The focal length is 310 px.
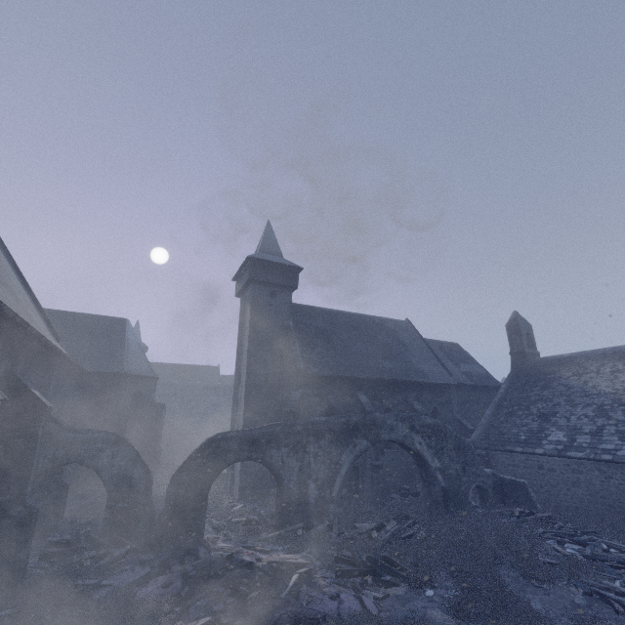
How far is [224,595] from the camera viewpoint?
7.75m

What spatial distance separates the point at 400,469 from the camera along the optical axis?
65.8ft

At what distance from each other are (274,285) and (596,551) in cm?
2025

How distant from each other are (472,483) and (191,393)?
34.7 metres

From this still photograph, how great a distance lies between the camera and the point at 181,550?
9938 millimetres

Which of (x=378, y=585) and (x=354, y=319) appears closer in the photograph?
(x=378, y=585)

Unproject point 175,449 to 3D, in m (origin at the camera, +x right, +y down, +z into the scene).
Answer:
(-15.05, 15.05, 34.28)

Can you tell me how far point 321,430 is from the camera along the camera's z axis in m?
14.2

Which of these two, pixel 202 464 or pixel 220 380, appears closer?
pixel 202 464

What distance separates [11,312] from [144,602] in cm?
803

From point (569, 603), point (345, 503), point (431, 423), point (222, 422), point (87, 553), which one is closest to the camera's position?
point (569, 603)

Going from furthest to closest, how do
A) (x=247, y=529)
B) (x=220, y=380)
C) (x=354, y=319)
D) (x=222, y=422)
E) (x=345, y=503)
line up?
1. (x=220, y=380)
2. (x=222, y=422)
3. (x=354, y=319)
4. (x=345, y=503)
5. (x=247, y=529)

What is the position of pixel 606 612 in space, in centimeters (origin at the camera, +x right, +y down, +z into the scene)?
(743, 757, 788)

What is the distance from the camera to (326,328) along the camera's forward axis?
2372cm

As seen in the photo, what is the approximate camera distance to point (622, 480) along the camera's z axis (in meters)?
14.5

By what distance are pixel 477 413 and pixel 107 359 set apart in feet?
92.7

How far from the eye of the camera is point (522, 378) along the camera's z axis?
23.5 meters

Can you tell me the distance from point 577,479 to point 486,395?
10.4 m

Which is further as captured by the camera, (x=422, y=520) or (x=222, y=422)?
(x=222, y=422)

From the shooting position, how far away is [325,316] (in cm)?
2506

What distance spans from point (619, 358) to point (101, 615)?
27133mm

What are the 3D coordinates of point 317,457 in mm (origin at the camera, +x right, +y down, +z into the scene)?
(239, 6450, 13898)

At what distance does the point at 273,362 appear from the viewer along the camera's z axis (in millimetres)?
20938
